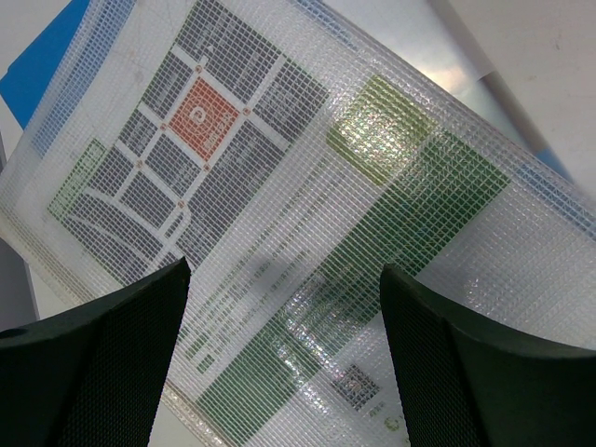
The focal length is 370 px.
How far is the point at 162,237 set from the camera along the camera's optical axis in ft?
0.709

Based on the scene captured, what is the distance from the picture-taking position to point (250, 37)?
0.185 m

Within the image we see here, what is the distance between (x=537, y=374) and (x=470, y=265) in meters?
0.126

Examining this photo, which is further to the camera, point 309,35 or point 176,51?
point 176,51

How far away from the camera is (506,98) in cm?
17.2

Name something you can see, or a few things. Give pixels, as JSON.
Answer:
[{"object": "mesh pouch", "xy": [306, 130]}]

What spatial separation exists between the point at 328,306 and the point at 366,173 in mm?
71

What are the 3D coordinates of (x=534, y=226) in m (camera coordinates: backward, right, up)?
(-0.158, 0.104, 0.000)

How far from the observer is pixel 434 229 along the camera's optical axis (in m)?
0.171

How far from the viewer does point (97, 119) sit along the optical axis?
0.723ft

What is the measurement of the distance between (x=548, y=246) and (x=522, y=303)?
1.09 inches

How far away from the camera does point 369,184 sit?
17.7 cm

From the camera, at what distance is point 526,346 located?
0.222 feet

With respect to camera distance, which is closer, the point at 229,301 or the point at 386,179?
the point at 386,179

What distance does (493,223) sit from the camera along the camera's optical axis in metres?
0.163

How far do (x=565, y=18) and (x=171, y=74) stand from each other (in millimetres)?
197

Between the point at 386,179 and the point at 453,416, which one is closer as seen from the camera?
the point at 453,416

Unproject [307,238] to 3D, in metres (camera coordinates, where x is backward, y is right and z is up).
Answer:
(-0.190, 0.006, -0.007)
